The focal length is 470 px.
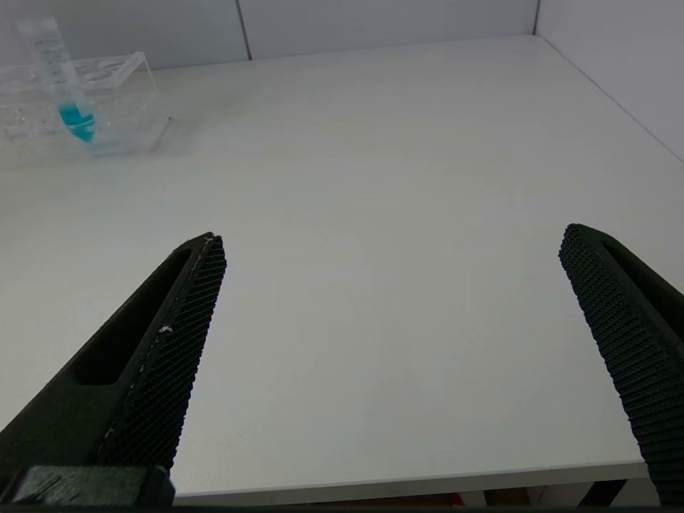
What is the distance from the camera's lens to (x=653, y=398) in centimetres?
8.1

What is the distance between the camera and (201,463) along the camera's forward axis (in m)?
0.241

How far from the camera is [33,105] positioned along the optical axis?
1.567 feet

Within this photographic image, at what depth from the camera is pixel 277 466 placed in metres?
0.237

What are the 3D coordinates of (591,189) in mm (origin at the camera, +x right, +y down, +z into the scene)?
(209, -56, 381)

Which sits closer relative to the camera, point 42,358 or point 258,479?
point 258,479

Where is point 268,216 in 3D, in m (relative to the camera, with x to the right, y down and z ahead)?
(-0.062, -0.034, 0.397)

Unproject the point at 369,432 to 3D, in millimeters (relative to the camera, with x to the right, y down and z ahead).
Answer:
(15, 93, 245)

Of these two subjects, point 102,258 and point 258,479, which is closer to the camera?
point 258,479

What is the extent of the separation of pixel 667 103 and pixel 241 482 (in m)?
0.463

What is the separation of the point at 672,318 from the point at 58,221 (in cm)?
45.7

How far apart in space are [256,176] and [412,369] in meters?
0.259

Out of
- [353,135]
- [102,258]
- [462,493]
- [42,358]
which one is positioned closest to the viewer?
[462,493]

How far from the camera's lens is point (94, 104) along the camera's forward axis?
462 millimetres

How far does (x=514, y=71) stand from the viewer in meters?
0.578

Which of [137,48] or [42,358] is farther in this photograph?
[137,48]

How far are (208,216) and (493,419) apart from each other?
28.0cm

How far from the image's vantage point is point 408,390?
0.851 ft

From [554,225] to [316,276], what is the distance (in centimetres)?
18.6

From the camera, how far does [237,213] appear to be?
40.3 centimetres

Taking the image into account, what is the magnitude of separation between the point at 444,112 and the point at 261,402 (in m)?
0.378

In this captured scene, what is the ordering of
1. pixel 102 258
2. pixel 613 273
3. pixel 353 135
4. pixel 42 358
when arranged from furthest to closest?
pixel 353 135, pixel 102 258, pixel 42 358, pixel 613 273

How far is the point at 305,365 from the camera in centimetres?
27.9
